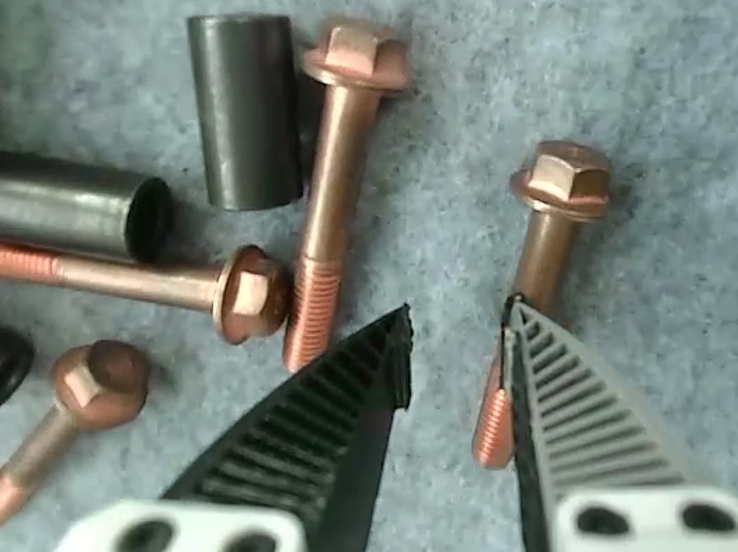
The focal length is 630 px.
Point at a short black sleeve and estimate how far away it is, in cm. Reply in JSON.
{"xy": [244, 108], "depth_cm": 11.2}
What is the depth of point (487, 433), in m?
0.139
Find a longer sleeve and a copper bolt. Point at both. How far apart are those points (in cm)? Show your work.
Longer sleeve: at (73, 203), depth ≈ 12.3 cm
Copper bolt: at (552, 244), depth ≈ 12.1 cm
Offset in the image plane ≈ 9.2 cm
Depth offset = 12.3 − 12.1 = 0.2 cm
Straight-line distance = √(offset in the image plane² + depth offset²) = √(9.2² + 0.2²) = 9.2 cm
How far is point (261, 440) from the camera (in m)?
0.092
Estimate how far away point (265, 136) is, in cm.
11.4
